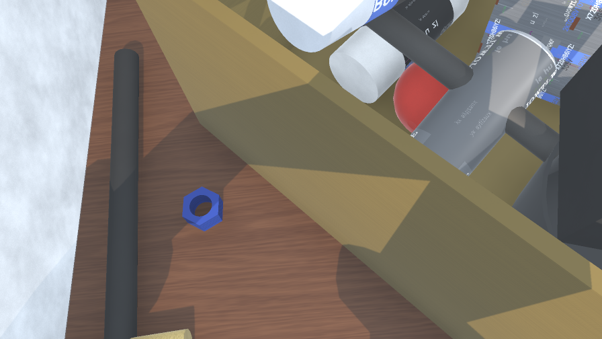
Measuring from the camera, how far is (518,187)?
1.416 feet

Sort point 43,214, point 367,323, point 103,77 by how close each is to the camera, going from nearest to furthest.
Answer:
point 367,323
point 103,77
point 43,214

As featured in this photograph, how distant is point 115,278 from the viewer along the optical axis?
0.403 m

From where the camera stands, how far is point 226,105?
0.369 m

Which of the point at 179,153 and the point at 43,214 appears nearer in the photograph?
the point at 179,153

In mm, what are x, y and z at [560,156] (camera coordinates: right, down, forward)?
(154, -8, 291)

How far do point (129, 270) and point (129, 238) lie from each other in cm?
2.8

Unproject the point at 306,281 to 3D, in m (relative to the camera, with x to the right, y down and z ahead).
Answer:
(0.004, 0.095, 0.414)

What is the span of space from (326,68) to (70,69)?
15.44 inches

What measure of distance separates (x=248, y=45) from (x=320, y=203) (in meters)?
0.159

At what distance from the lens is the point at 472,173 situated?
0.441 metres

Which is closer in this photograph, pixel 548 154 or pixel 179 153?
pixel 548 154

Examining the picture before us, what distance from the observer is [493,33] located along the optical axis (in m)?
0.432

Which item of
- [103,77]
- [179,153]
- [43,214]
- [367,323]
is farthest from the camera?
[43,214]

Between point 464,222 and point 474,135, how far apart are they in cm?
14.3

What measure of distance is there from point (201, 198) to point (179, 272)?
0.067m

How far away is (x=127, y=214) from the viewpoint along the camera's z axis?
430 millimetres

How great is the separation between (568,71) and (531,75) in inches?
4.11

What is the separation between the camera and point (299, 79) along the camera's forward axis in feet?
0.780

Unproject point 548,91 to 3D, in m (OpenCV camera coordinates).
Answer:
(0.230, -0.073, 0.454)

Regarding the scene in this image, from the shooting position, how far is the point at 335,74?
1.574 feet

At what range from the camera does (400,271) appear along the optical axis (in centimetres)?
35.5
